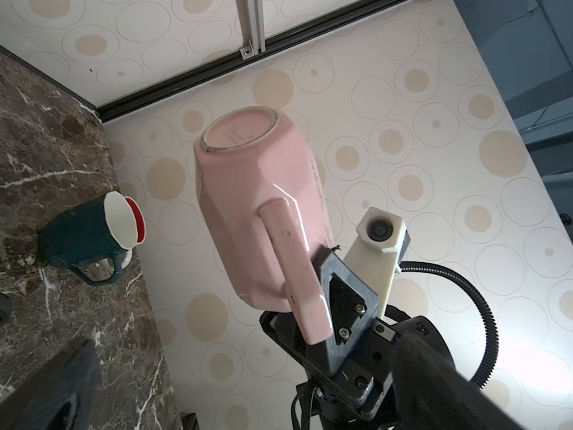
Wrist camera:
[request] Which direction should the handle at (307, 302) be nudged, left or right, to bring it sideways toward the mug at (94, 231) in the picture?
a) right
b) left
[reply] b
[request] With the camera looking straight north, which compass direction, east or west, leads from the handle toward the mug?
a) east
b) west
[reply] b
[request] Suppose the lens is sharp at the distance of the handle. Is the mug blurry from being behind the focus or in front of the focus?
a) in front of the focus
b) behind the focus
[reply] b
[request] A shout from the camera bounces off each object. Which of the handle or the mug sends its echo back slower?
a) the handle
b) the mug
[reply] b
